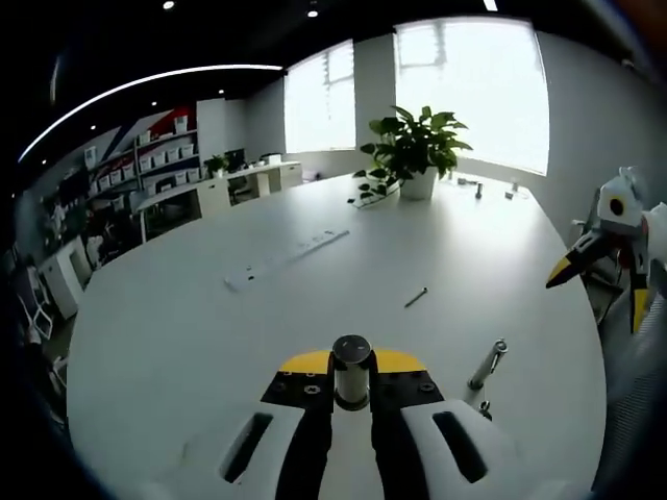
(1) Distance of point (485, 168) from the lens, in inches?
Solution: around 72.5 inches
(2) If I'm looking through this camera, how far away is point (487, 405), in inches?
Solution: around 3.9 inches
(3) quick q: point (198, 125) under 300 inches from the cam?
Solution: yes
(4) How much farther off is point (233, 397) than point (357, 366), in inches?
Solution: around 2.5 inches
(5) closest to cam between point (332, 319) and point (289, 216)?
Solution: point (332, 319)
